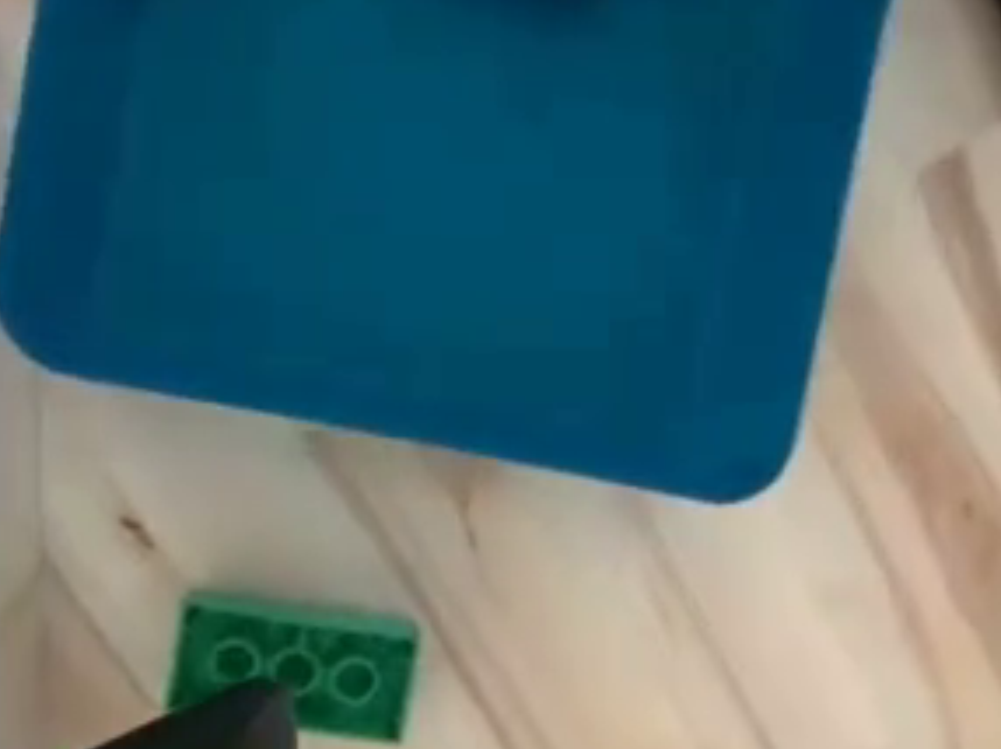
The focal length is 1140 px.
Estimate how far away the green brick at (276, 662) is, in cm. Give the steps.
True span ≈ 6.3 cm
Edges: (178, 647), (410, 683)
Apparent span = √((410 - 178)² + (683 - 647)²) = 235 px
Distance = focal length · true span / apparent span = 1140 · 6.3 / 235 = 30.6 cm
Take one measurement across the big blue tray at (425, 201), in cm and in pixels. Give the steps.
True span ≈ 18.8 cm
Edges: (33, 47), (839, 206)
Apparent span = √((839 - 33)² + (206 - 47)²) = 822 px
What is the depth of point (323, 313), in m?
0.320
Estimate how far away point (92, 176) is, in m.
0.287
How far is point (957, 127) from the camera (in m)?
0.353
